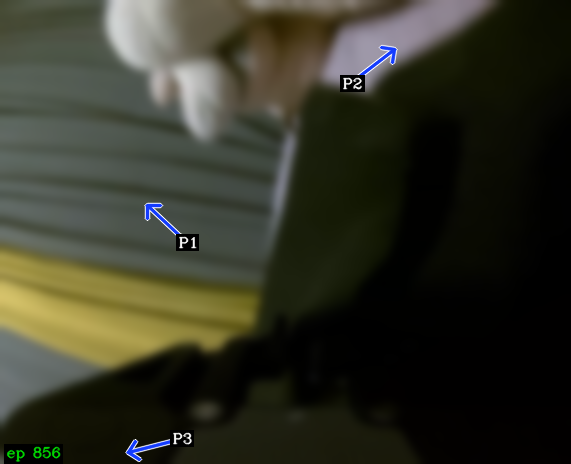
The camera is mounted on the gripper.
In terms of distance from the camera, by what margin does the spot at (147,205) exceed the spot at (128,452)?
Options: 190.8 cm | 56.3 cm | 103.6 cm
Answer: 103.6 cm
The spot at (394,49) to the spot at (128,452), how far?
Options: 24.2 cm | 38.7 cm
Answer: 24.2 cm
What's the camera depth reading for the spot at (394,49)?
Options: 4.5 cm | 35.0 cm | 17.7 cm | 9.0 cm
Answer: 17.7 cm
